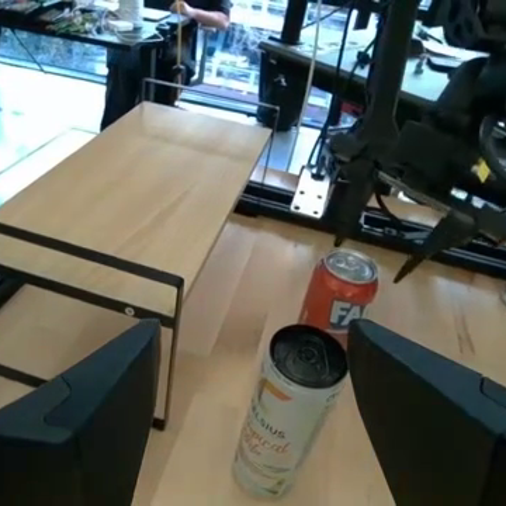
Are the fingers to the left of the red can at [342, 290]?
yes
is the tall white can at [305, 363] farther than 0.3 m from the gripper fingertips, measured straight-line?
no
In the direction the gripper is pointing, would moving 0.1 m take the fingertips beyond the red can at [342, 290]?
no
